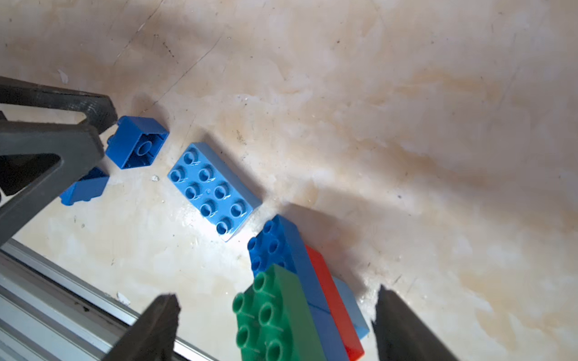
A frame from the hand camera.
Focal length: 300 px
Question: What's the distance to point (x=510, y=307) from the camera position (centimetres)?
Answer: 19.9 centimetres

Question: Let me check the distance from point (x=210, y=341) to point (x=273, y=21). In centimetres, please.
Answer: 23.2 centimetres

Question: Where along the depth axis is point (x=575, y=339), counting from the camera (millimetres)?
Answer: 194 millimetres

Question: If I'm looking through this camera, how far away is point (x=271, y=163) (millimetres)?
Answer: 223 millimetres

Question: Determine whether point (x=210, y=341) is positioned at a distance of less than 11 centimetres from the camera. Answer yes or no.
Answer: No

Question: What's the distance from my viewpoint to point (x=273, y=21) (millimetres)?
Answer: 210 millimetres

